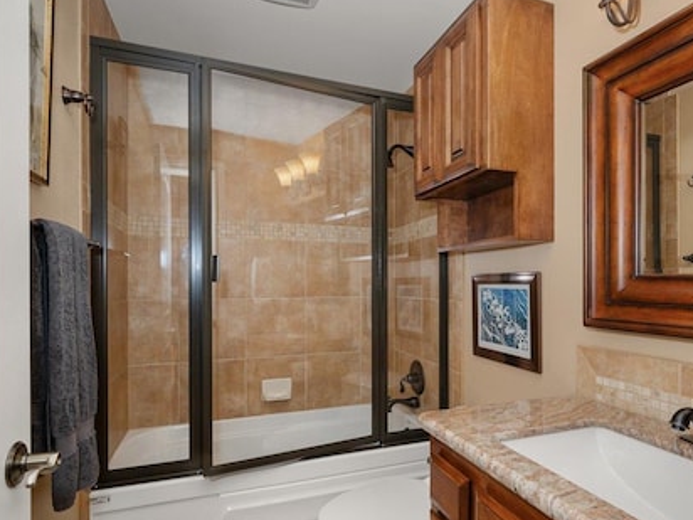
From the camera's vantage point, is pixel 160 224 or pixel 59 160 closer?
pixel 59 160

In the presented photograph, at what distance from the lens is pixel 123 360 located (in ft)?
6.58

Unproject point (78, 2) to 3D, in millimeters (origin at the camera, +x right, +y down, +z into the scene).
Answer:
(-915, -881, 1674)

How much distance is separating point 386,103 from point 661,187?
1.51 metres

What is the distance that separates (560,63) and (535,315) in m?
0.87

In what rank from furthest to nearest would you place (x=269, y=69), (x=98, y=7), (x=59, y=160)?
(x=269, y=69), (x=98, y=7), (x=59, y=160)

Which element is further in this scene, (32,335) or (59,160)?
(59,160)

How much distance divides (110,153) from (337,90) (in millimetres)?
1078

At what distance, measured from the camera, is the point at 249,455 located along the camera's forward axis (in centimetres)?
205

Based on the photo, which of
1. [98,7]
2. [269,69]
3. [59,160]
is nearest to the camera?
[59,160]

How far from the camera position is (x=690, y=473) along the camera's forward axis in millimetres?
884

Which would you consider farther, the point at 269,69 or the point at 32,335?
the point at 269,69

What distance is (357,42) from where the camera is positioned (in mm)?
2230

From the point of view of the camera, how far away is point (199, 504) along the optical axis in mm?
1870

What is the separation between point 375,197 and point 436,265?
476 mm

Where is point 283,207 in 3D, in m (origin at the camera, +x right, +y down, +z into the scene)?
(-0.34, -0.29, 2.56)

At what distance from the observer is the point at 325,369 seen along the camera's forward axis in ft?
8.38

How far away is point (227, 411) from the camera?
2.27 meters

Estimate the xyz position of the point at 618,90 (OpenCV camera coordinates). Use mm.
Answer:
(791, -490, 1259)

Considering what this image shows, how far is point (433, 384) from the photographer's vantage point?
2312 mm

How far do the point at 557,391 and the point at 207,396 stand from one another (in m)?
1.43

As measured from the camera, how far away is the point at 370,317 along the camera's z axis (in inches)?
94.9

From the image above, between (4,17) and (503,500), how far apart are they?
120 cm
